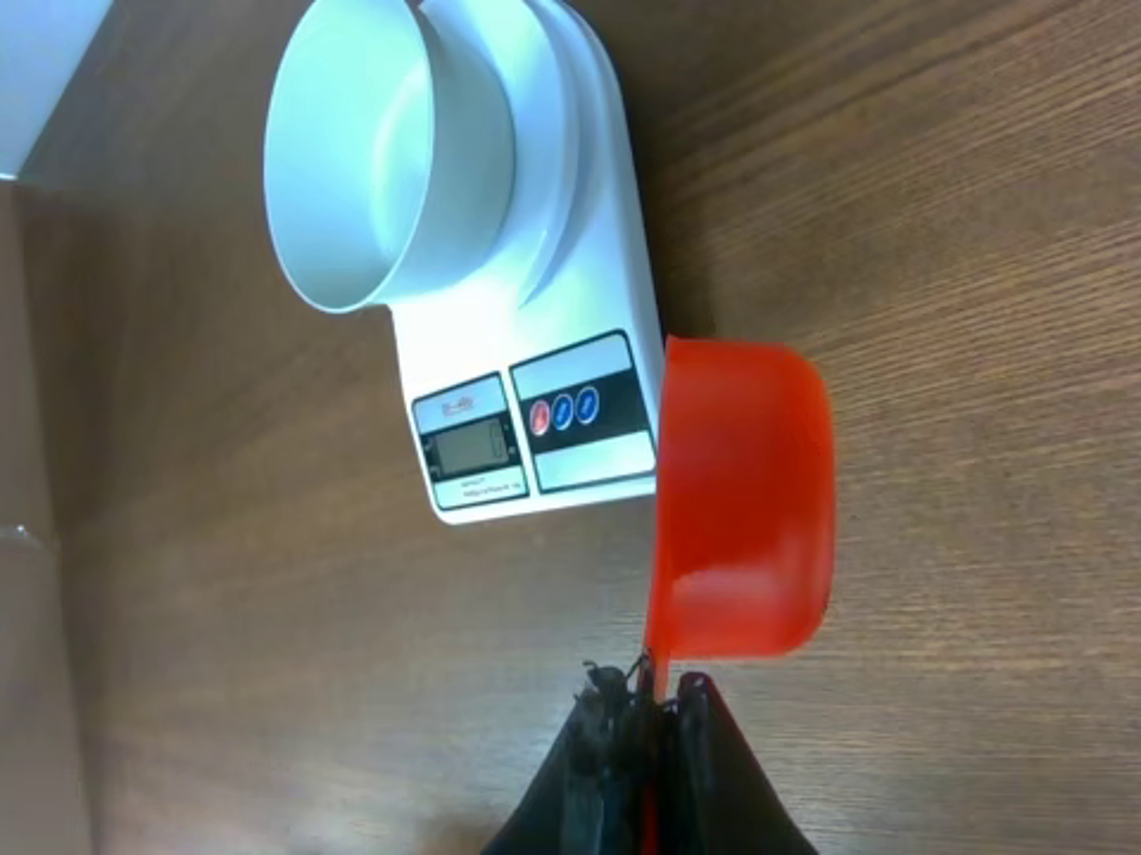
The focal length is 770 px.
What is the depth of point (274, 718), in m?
0.532
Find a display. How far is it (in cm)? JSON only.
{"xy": [471, 447], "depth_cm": 35.2}
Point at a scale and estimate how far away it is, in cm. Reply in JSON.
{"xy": [467, 81], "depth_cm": 26.9}
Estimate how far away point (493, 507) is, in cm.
34.9
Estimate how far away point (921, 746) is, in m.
0.245
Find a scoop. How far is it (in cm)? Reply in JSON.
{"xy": [742, 580], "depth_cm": 9.7}
